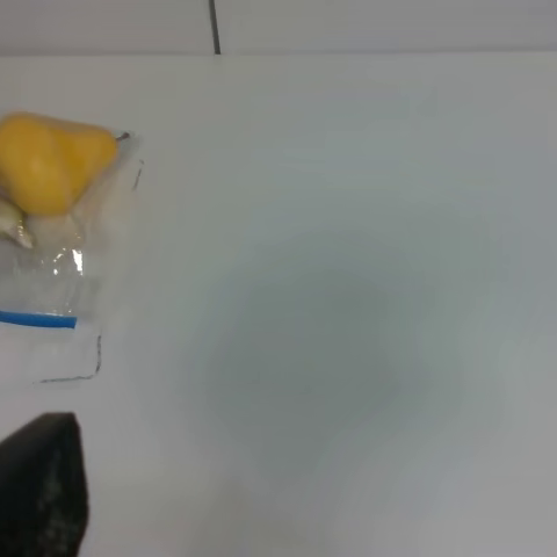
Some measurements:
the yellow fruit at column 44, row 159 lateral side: left
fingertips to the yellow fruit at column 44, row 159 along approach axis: 40.0 cm
